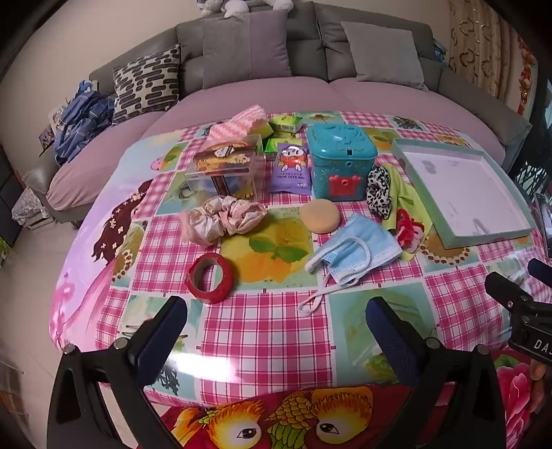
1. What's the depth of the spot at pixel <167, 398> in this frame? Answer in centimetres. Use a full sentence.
In this image, the depth of the spot at pixel <167, 398> is roughly 14.9 cm.
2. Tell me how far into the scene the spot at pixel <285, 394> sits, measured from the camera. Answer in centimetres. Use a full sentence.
The depth at the spot at pixel <285, 394> is 12.9 cm.
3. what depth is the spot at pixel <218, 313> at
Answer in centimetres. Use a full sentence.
In camera coordinates, the spot at pixel <218, 313> has a depth of 20.3 cm.
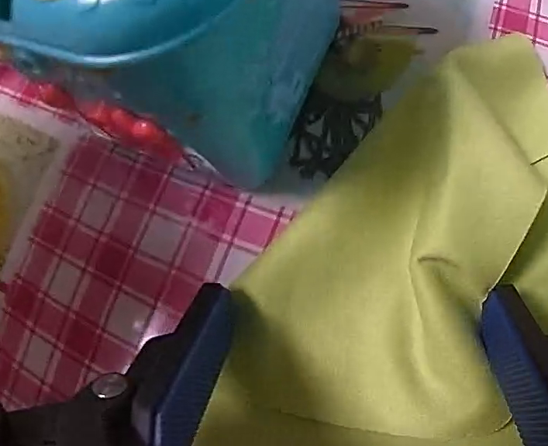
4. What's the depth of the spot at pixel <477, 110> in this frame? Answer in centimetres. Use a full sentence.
In this image, the depth of the spot at pixel <477, 110> is roughly 11.1 cm.
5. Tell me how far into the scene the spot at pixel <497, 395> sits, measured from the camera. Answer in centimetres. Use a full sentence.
The depth at the spot at pixel <497, 395> is 10.8 cm.
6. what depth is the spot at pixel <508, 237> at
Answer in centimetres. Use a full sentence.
In camera coordinates, the spot at pixel <508, 237> has a depth of 10.9 cm.
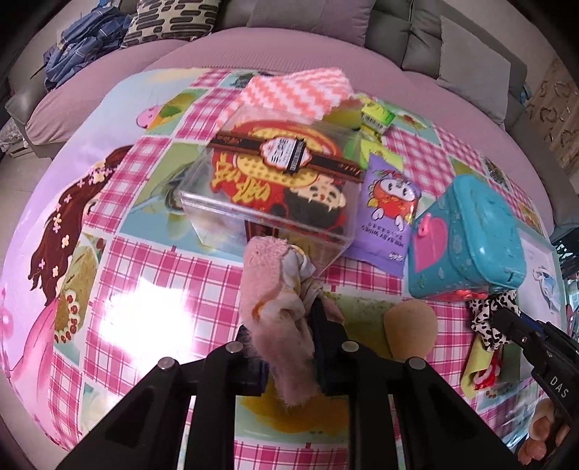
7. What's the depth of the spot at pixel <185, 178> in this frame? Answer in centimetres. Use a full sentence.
In this image, the depth of the spot at pixel <185, 178> is roughly 10.7 cm.
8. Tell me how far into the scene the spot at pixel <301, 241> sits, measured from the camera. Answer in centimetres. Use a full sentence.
The depth at the spot at pixel <301, 241> is 11.3 cm.
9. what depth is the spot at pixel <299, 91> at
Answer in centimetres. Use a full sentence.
In camera coordinates, the spot at pixel <299, 91> has a depth of 17.0 cm.
